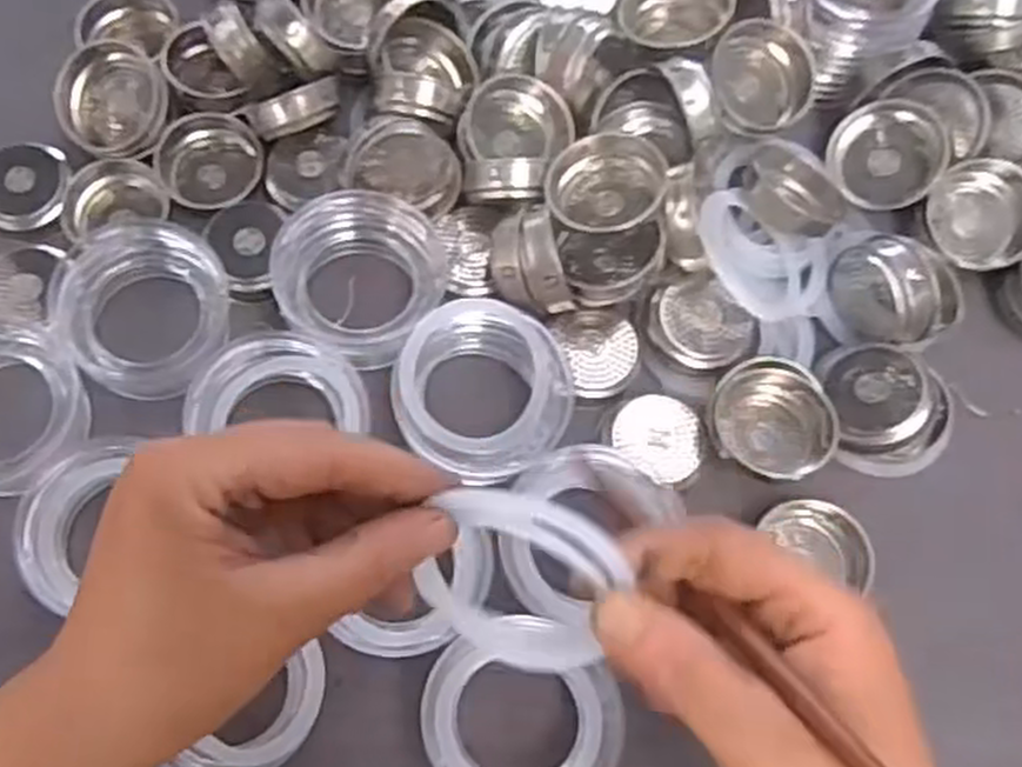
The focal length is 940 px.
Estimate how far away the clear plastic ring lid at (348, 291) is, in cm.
38.4
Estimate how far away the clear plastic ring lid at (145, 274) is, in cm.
38.4
